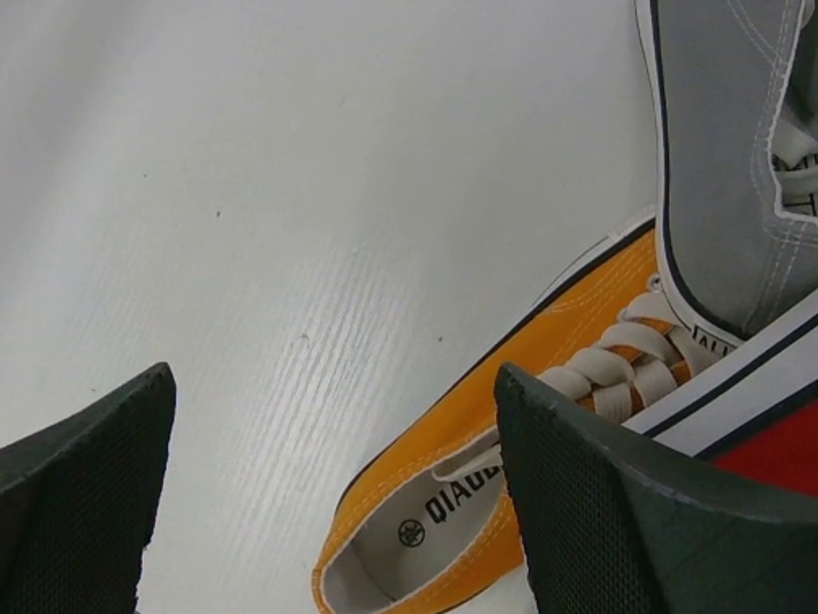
- If fog creeps into the image from the top edge, which of the orange shoe @ x=424, y=535 or the grey shoe @ x=750, y=39 is swallowed first?
1) the grey shoe
2) the orange shoe
- 1
- If this image were mirrored left-to-right, would the orange shoe @ x=424, y=535 then be to the left or right of the grey shoe @ x=750, y=39?
1) left
2) right
- 2
- Measured horizontally, which is nearer the right border of the photo: the grey shoe @ x=750, y=39 or the orange shoe @ x=424, y=535?
1) the orange shoe
2) the grey shoe
- 2
